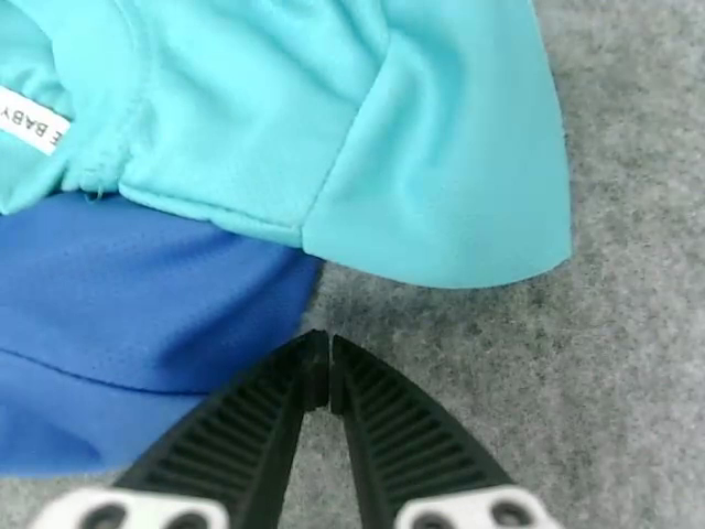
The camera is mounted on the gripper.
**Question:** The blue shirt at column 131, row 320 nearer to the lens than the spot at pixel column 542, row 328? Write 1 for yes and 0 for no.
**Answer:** 1

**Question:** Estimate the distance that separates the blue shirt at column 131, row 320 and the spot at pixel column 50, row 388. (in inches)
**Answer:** 0.9 inches

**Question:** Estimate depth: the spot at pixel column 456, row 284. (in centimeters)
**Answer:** 11.7 centimeters

